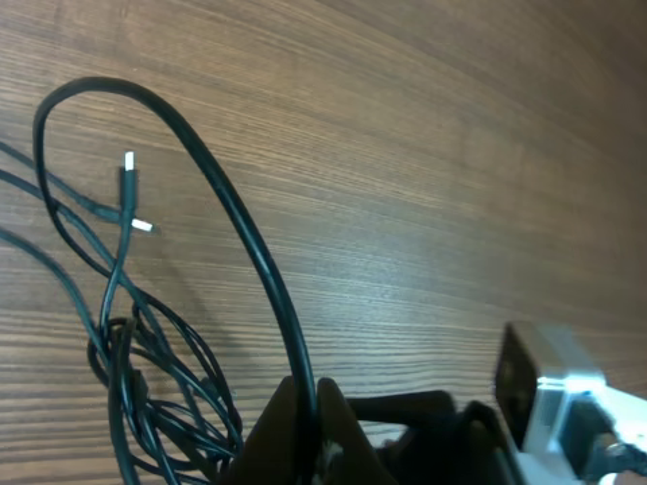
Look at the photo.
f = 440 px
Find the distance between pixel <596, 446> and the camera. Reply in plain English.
Pixel <596, 446> sits about 6.2 inches away.

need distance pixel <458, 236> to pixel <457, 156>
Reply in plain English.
The distance is about 3.3 inches.

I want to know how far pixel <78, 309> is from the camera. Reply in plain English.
That's 11.1 inches.

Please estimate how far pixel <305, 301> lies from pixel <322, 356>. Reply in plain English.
Roughly 2.0 inches in a straight line.

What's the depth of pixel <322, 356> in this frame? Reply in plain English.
It's about 14.8 inches away.

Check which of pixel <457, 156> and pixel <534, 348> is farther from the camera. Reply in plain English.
That would be pixel <457, 156>.

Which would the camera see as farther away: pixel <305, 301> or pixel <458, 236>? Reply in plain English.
Pixel <458, 236> is more distant.

